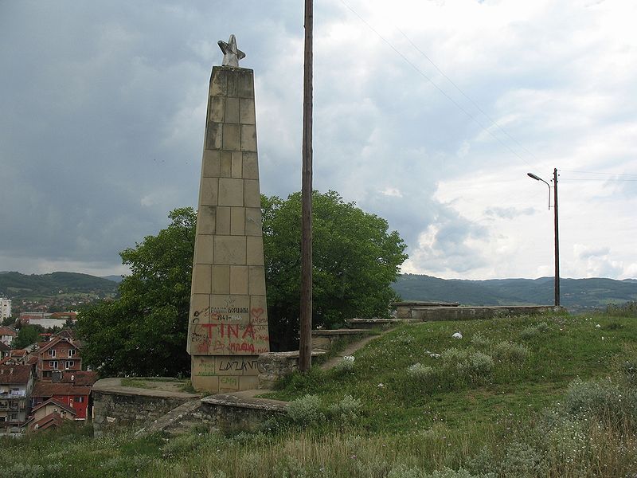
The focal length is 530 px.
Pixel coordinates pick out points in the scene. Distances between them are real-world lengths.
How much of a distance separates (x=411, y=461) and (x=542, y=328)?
27.5 ft

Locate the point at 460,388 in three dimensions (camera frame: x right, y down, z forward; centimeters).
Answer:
(265, 279, 995)

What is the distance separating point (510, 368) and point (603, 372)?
5.30 feet

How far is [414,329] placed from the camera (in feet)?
52.2

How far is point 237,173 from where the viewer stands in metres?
14.9

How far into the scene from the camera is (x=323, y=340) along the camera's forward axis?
53.4 ft

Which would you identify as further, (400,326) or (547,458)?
(400,326)

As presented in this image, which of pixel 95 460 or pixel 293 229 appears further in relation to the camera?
pixel 293 229

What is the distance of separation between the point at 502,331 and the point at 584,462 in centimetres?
898

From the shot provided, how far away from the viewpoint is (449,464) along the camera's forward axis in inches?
232

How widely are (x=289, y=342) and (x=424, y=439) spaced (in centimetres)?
1916

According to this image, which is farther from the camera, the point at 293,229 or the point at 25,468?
the point at 293,229

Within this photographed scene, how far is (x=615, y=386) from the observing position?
308 inches

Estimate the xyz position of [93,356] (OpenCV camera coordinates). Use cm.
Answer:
(-1045, 546, 2475)

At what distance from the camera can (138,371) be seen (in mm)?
24859

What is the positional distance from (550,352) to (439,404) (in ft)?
11.0

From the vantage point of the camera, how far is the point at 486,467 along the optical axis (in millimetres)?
5625

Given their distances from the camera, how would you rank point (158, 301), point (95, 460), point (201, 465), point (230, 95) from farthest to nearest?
point (158, 301)
point (230, 95)
point (95, 460)
point (201, 465)

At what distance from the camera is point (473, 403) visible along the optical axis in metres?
9.04

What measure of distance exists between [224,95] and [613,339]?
11.6 metres

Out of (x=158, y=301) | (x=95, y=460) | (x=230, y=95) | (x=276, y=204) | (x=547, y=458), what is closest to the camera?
(x=547, y=458)

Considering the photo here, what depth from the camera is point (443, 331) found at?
1473 cm

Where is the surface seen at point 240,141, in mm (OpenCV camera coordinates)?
(-2189, -2750, 15023)
